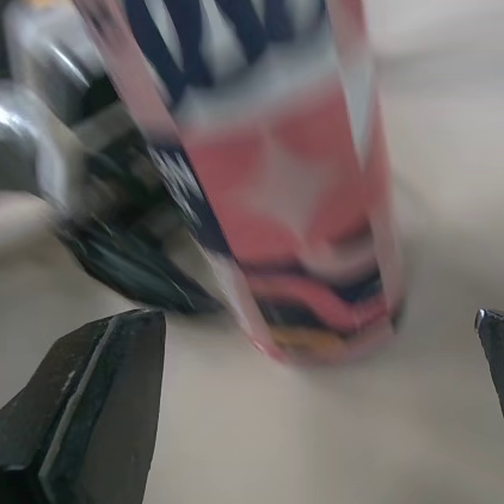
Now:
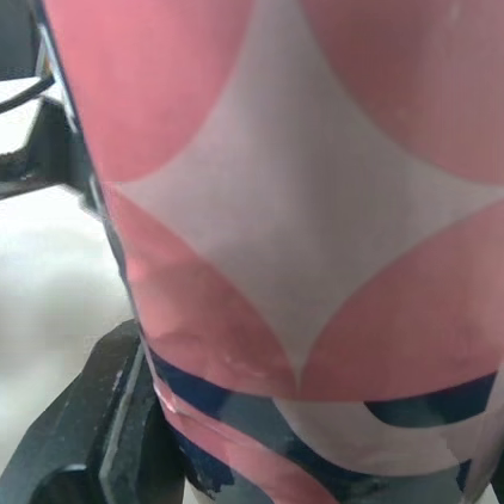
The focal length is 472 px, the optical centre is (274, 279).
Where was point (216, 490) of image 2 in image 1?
on the gripper
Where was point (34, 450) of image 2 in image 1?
moved
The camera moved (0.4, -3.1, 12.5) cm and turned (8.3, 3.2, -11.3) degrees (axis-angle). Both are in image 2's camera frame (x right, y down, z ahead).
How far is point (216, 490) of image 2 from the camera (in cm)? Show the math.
Same point in image 1: it moves with the camera, so can't triangulate
Estimated depth ≈ 6.3 cm
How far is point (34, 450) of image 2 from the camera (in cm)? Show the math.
Same point in image 1: it moved, so can't triangulate
Estimated depth ≈ 5.7 cm
